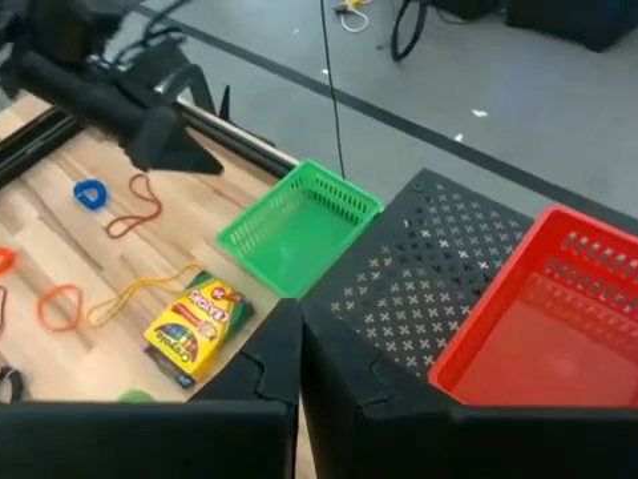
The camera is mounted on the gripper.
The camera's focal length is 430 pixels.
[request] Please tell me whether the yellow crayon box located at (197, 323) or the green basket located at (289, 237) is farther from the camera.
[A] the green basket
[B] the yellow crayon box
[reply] A
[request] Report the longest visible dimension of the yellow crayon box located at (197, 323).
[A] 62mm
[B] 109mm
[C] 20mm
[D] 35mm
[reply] B
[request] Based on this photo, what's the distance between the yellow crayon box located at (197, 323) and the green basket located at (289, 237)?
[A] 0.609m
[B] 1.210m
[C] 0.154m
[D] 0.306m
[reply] C
